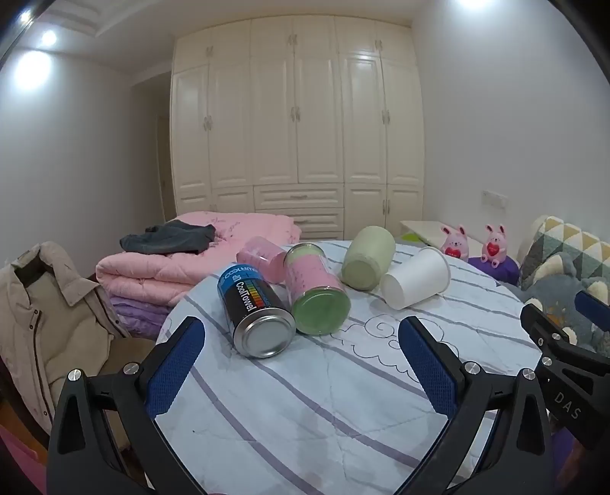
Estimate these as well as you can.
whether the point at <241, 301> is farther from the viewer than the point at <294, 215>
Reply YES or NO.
NO
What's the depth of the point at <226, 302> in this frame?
Its depth is about 0.24 metres.
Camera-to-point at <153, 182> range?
I'd estimate 2.95 metres.
